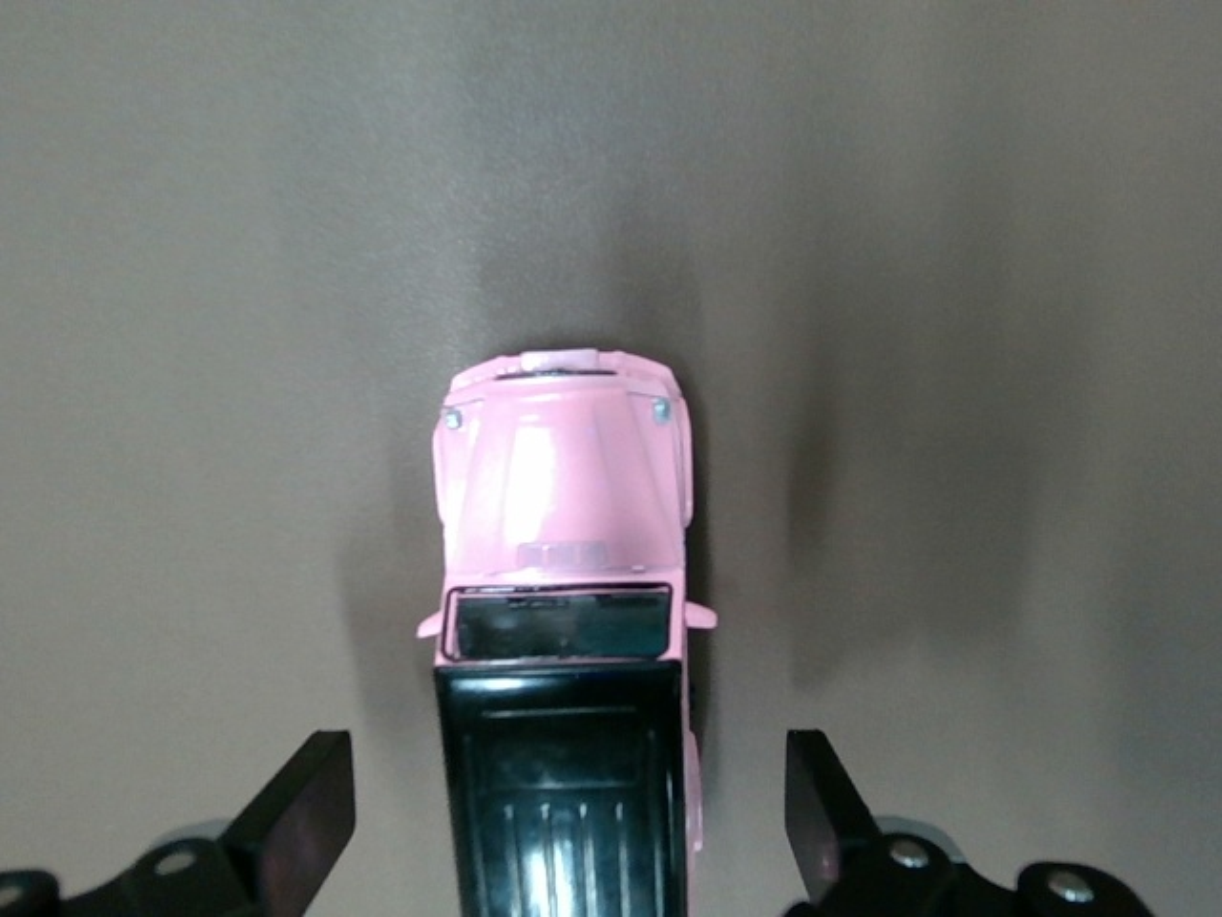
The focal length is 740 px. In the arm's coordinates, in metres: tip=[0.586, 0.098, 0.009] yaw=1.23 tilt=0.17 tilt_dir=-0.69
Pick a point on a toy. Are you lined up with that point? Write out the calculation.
Toy: at (562, 447)
Where the gripper would land: (570, 746)
Offset right in the image ≈ 0.003 m
Offset up in the image ≈ 0.071 m
Image right, in the arm's axes = (cos(yaw), sin(yaw)) = (cos(1.23), sin(1.23)) = (0.334, 0.942)
Image up, in the arm's axes = (-sin(yaw), cos(yaw)) = (-0.942, 0.334)
Move = offset right × image right + offset up × image up = 0.003 × (0.334, 0.942) + 0.071 × (-0.942, 0.334) = (-0.066, 0.027) m
Target = tip + move = (0.586, 0.098) + (-0.066, 0.027) = (0.520, 0.125) m
Length of the move = √((-0.066)² + 0.027²) = 0.071 m
Lined up (within 0.02 m)? 0.071 ≥ 0.02, so no
